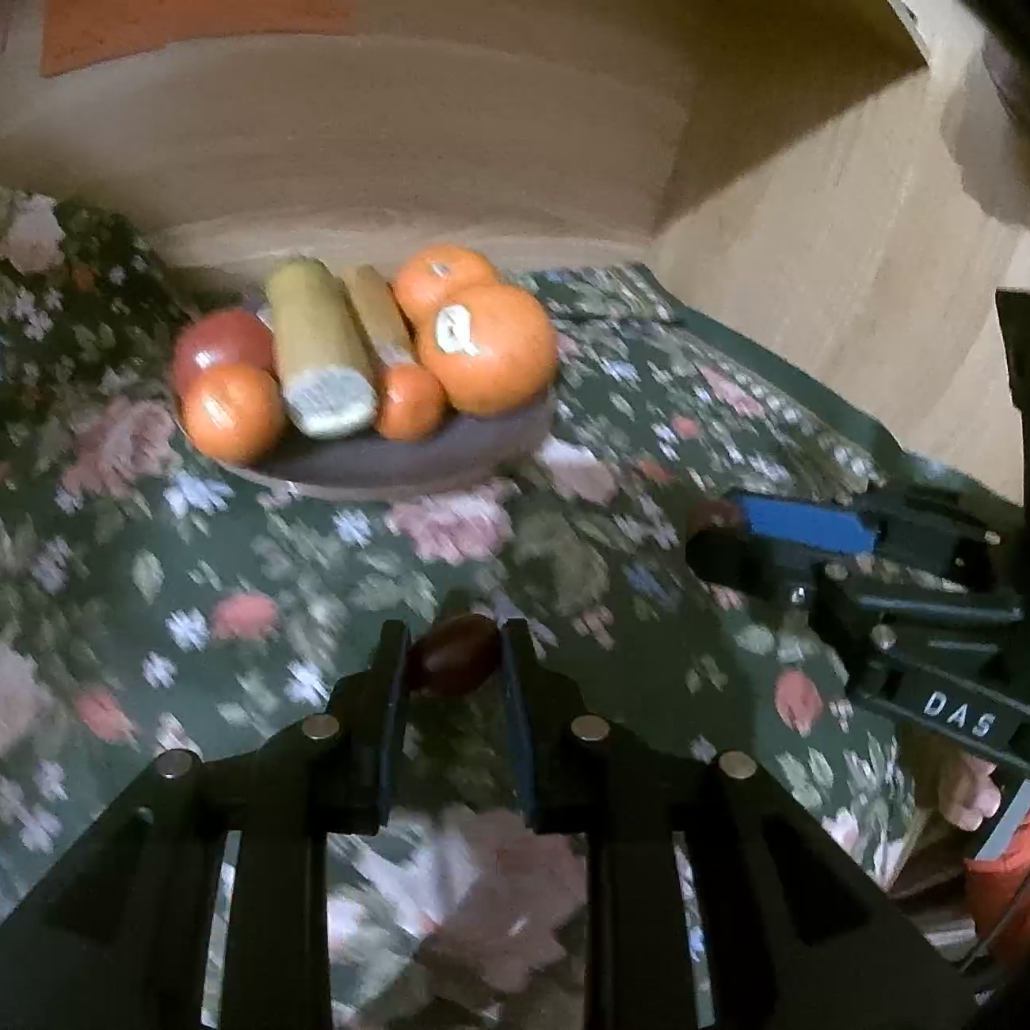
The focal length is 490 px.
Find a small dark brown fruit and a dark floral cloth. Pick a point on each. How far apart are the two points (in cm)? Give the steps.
Small dark brown fruit: pixel (459, 652), depth ≈ 11.6 cm
Dark floral cloth: pixel (54, 599), depth ≈ 13.5 cm
Difference across the image ≈ 15.2 cm
Depth difference = 13.5 - 11.6 = 1.9 cm
Distance = √(difference across the image² + depth difference²) = √(15.2² + 1.9²) = 15.3 cm
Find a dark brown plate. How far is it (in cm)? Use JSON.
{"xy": [367, 467], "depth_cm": 19.7}
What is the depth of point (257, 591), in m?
0.159
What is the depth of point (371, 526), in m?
0.187
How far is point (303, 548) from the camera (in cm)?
17.5
